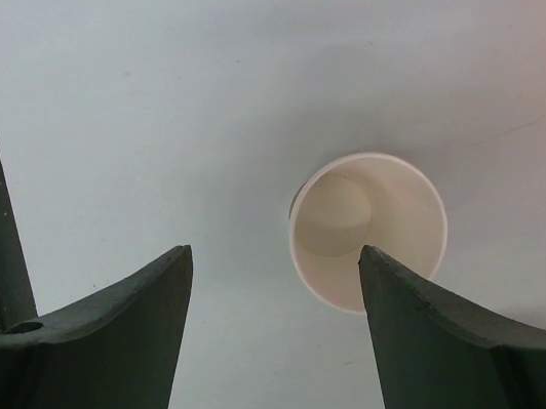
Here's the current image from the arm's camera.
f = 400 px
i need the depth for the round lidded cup No round lidded cup in this image
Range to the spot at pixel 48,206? 0.286 m
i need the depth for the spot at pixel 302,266 0.228 m
